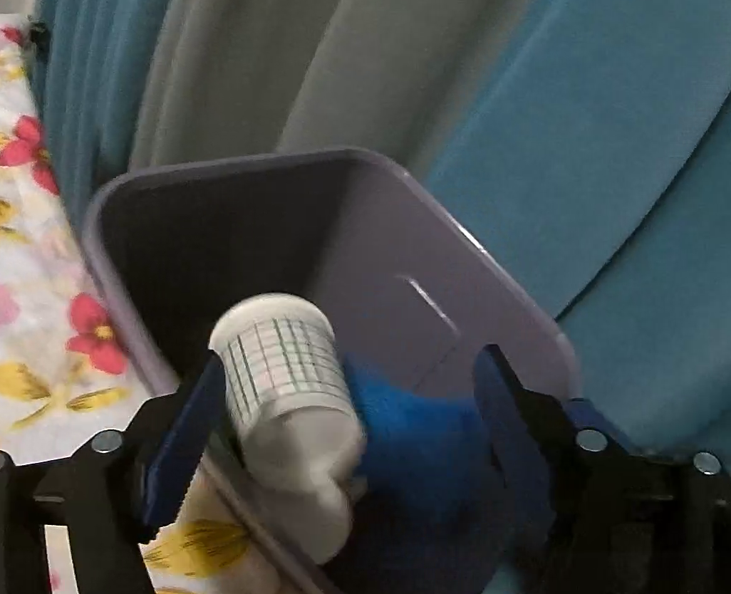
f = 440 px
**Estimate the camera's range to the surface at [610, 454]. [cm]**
around 7.5 cm

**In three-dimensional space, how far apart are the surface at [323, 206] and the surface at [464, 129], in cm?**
around 11.9 cm

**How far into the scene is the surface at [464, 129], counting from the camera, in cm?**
around 28.6 cm

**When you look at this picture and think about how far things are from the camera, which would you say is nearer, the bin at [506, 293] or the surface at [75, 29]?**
the bin at [506, 293]

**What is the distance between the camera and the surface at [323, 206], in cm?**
around 31.9 cm

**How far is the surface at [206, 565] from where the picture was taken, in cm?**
around 13.6 cm

